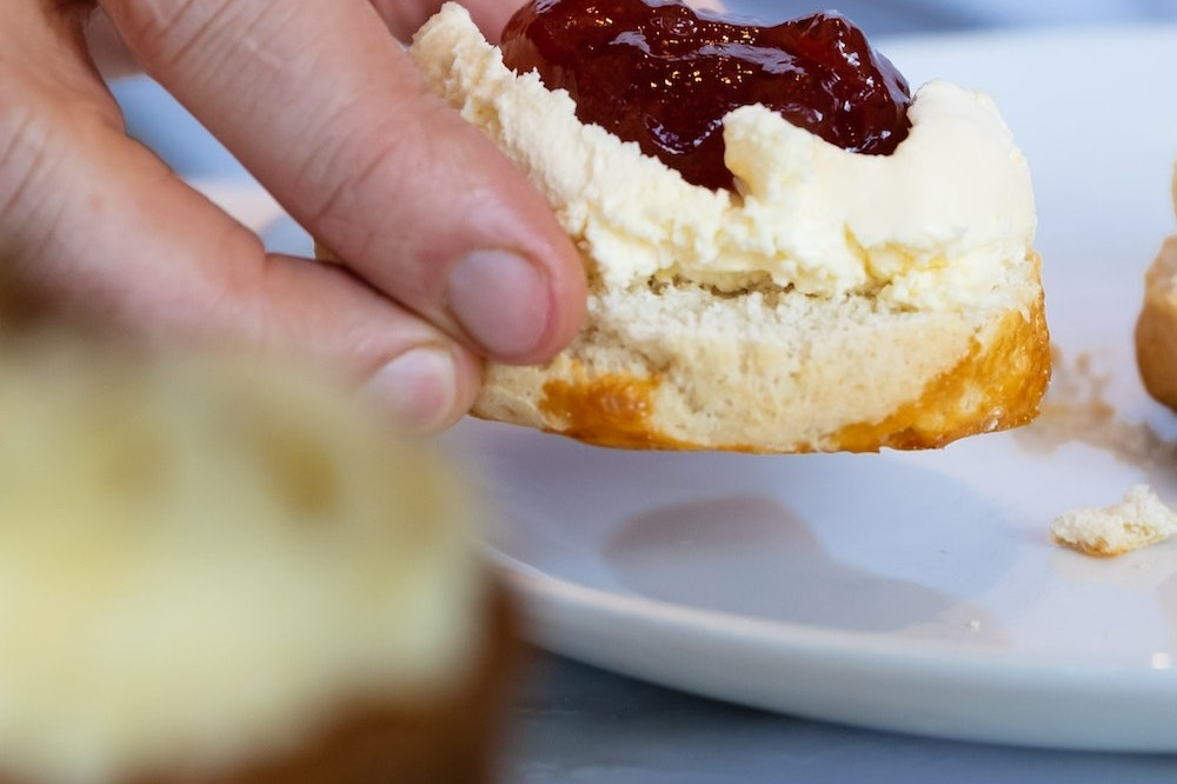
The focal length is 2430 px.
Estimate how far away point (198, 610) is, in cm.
10.9
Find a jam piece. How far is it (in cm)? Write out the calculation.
Position in the image: (703, 73)
Opposite edges: (500, 39), (905, 106)
Apparent span = √((905 − 500)² + (106 − 39)²) = 411 px
Physical span ≈ 3.9 cm
Depth = focal length × physical span / apparent span = 2430 × 3.9 / 411 = 23.1 cm
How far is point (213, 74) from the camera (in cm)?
21.1
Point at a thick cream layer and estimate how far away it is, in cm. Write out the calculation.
Position in the image: (779, 196)
Opposite edges: (431, 81), (1029, 240)
Apparent span = √((1029 − 431)² + (240 − 81)²) = 619 px
Physical span ≈ 5.8 cm
Depth = focal length × physical span / apparent span = 2430 × 5.8 / 619 = 22.8 cm
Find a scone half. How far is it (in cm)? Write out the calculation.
Position in the image: (769, 272)
Opposite edges: (430, 86), (1045, 331)
Apparent span = √((1045 − 430)² + (331 − 86)²) = 662 px
Physical span ≈ 6.2 cm
Depth = focal length × physical span / apparent span = 2430 × 6.2 / 662 = 22.8 cm
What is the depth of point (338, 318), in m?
0.212
